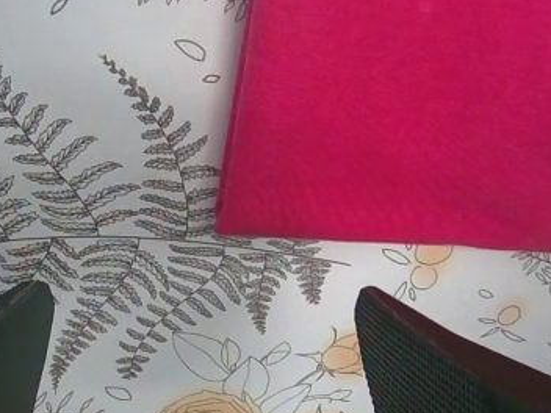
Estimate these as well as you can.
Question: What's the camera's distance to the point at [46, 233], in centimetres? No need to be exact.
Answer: 16

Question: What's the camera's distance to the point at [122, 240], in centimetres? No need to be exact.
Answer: 17

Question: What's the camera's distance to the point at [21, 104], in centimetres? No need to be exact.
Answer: 15

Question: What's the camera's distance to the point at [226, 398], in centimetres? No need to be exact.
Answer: 20

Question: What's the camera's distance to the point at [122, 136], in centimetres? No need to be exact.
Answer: 16

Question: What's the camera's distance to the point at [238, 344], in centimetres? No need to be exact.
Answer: 20

